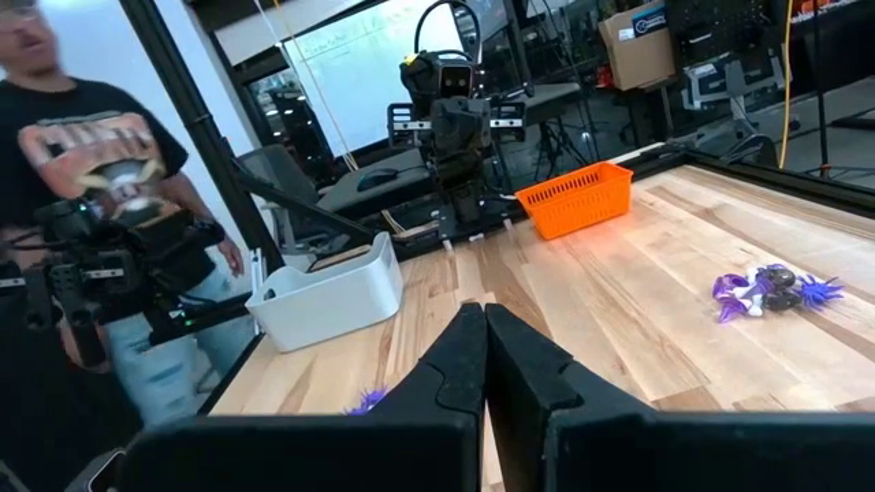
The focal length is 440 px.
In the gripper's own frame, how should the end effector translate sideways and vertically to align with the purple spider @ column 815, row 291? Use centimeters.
28 right and 10 down
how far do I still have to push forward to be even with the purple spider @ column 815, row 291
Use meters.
0.22
